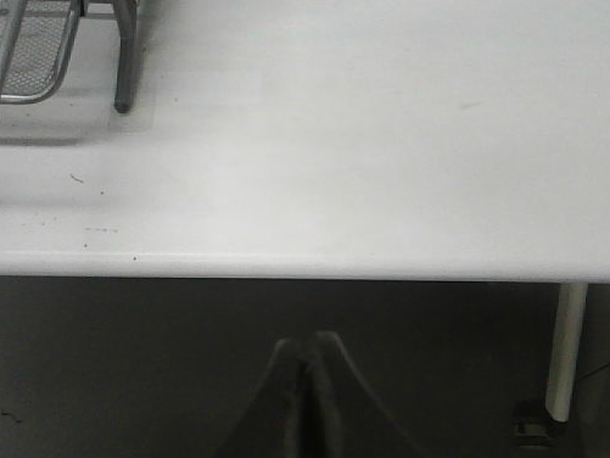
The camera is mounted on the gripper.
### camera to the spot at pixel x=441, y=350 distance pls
Approx. 111.0 centimetres

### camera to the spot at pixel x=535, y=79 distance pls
Approx. 43.7 centimetres

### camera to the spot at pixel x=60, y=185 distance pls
Approx. 39.4 centimetres

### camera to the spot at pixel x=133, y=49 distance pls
Approx. 43.2 centimetres

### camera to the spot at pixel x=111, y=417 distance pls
Approx. 106.5 centimetres

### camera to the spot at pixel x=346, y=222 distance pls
Approx. 38.6 centimetres

